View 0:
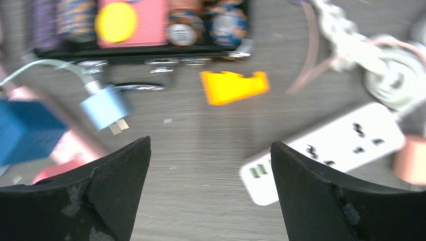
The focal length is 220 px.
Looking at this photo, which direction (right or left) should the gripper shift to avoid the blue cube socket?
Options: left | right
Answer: right
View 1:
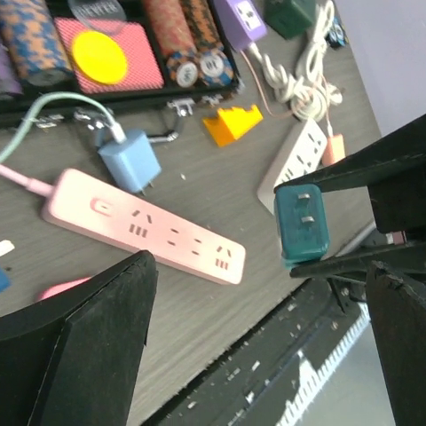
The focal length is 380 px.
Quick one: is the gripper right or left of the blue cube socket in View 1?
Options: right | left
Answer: left
